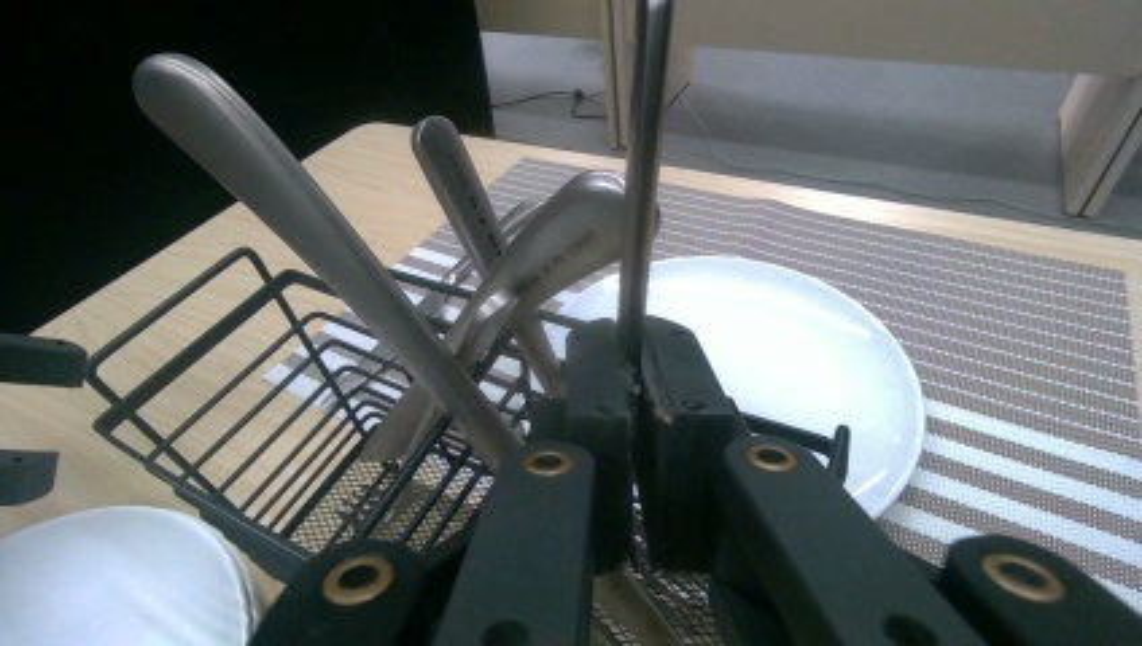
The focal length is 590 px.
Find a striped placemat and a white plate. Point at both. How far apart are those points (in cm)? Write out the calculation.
Striped placemat: at (1008, 321), depth ≈ 33.5 cm
White plate: at (806, 356), depth ≈ 32.5 cm
Offset in the image plane ≈ 12.3 cm
Depth offset = 33.5 - 32.5 = 1.0 cm
Straight-line distance = sqrt(offset in the image plane^2 + depth offset^2) = sqrt(12.3^2 + 1.0^2) = 12.3 cm
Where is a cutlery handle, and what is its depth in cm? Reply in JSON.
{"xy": [195, 109], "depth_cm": 10.0}
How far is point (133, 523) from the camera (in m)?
0.281
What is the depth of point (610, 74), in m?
1.689
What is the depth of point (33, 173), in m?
1.010
